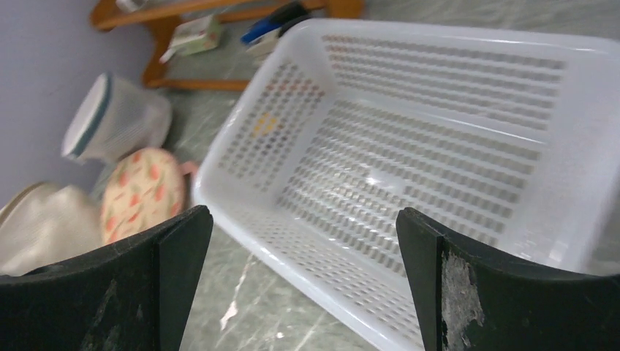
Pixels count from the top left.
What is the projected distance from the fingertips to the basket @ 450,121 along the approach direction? Roughly 7.7 inches
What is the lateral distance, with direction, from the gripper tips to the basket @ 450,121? Right by 6.2 inches
